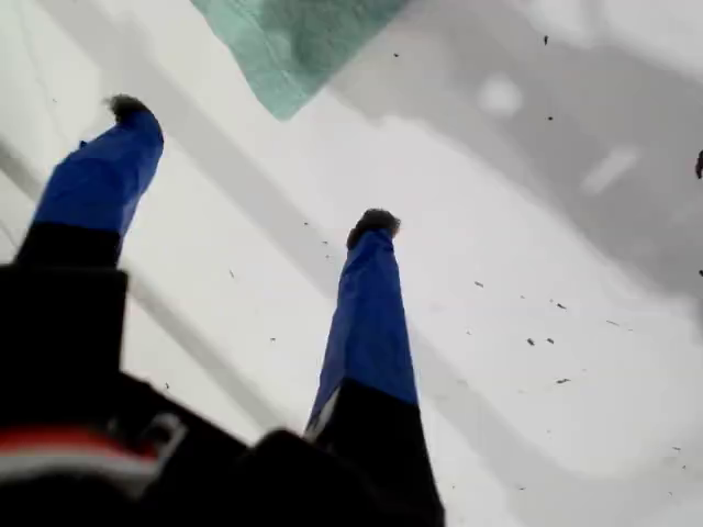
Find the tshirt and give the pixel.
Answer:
[296, 33]

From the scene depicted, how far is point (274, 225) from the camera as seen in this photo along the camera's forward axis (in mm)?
284

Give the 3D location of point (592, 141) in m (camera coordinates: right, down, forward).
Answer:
(0.086, -0.043, 0.190)

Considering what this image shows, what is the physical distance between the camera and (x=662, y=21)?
16.2 cm

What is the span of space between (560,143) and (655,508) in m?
0.20

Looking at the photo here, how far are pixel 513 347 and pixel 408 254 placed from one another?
67 millimetres

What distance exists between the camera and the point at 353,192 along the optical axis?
24.9cm

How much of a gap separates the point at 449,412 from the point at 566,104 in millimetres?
182

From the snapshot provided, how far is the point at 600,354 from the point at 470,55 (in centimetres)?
13.9

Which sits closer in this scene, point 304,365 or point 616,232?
point 616,232

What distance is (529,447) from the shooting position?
0.950 ft

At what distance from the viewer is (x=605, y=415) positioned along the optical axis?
0.25 meters

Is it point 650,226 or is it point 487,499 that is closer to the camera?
point 650,226

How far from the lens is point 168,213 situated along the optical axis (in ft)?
1.04

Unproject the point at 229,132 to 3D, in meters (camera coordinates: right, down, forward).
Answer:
(-0.058, -0.064, 0.263)

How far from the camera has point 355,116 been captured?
0.23 meters

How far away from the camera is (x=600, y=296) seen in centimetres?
22.1
